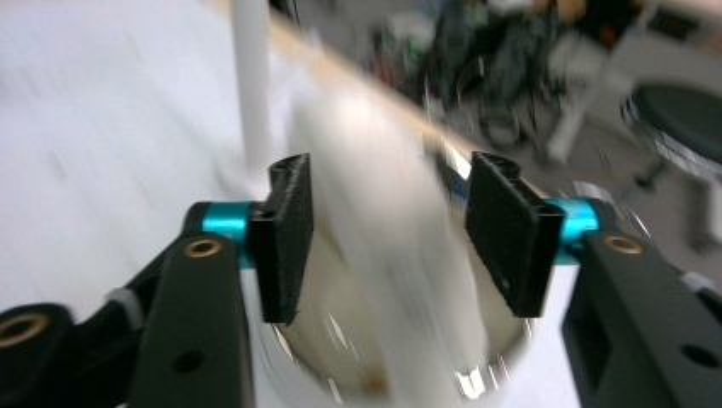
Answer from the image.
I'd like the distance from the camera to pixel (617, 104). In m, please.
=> 1.74
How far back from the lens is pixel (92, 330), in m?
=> 0.06
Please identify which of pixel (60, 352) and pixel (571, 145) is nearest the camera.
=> pixel (60, 352)
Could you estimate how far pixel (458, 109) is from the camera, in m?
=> 1.49
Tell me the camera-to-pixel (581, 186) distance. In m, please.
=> 1.33
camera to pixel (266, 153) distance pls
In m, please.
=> 0.28
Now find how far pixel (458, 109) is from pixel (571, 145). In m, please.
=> 0.47
